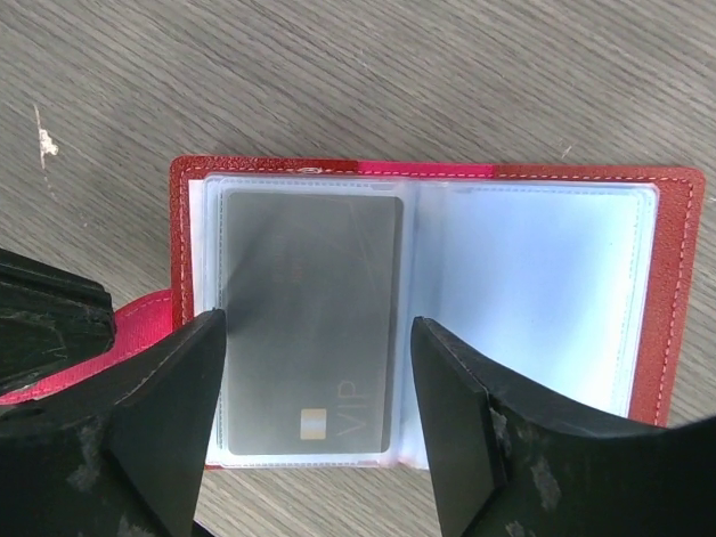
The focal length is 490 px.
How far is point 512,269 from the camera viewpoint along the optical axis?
0.509ft

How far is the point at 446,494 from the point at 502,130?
0.354 feet

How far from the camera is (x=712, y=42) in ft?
0.480

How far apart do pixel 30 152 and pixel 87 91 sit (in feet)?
0.114

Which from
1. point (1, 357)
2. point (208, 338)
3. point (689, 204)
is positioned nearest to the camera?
point (1, 357)

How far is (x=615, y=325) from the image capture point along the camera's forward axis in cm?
15.7

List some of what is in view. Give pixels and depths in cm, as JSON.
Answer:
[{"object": "red card holder", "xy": [680, 283], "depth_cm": 15.7}, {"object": "dark grey credit card", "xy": [310, 306], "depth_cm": 15.4}]

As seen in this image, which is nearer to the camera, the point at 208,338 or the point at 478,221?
the point at 208,338

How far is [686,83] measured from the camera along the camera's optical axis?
0.488ft

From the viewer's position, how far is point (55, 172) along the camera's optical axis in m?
0.182

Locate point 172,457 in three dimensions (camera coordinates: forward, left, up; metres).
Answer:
(0.098, 0.038, -0.039)

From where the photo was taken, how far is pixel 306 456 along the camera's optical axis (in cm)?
16.3

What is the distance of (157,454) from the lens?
0.090 m

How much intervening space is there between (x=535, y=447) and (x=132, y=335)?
12.1 centimetres

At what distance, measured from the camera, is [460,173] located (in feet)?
0.519

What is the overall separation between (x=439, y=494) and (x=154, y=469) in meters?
0.064

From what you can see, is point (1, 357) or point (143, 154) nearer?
point (1, 357)

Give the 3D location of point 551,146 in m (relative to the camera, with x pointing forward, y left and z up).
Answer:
(0.157, -0.059, 0.038)
